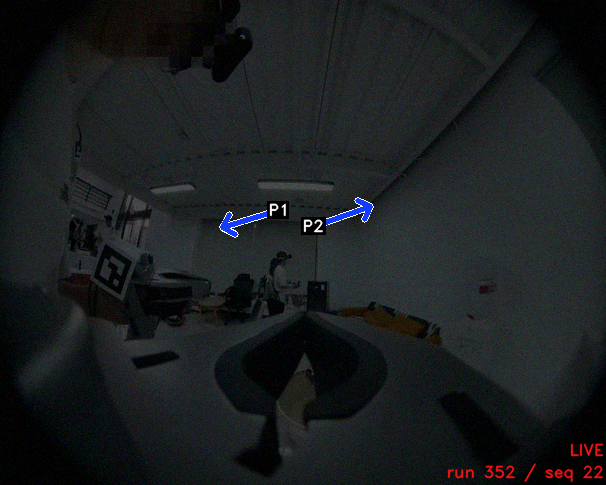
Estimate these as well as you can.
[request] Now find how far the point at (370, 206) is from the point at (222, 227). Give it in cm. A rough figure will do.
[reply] ~426 centimetres
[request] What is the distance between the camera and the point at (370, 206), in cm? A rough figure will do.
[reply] ~321 centimetres
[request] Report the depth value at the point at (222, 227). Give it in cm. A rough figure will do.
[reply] ~407 centimetres
